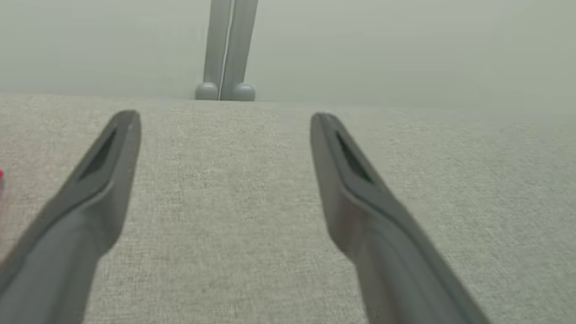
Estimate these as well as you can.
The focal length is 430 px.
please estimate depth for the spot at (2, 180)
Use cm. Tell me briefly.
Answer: From where the picture was taken, the spot at (2, 180) is about 25.6 centimeters away.
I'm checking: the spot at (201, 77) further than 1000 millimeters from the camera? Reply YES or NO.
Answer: NO
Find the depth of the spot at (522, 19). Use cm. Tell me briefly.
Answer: The estimated depth of the spot at (522, 19) from the camera is 81.3 centimeters.
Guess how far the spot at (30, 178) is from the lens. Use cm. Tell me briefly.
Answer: The spot at (30, 178) appears at a camera distance of 26.3 centimeters.
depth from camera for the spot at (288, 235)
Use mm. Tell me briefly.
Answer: The distance between the lens and the spot at (288, 235) is 276 millimeters.
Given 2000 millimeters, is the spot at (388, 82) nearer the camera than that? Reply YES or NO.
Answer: YES
